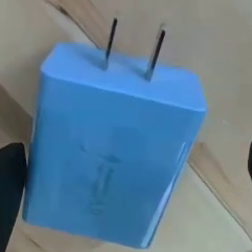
the blue plug block @ column 111, row 159 width, estimated	44 mm
the blue plug block @ column 111, row 159 camera depth	95 mm
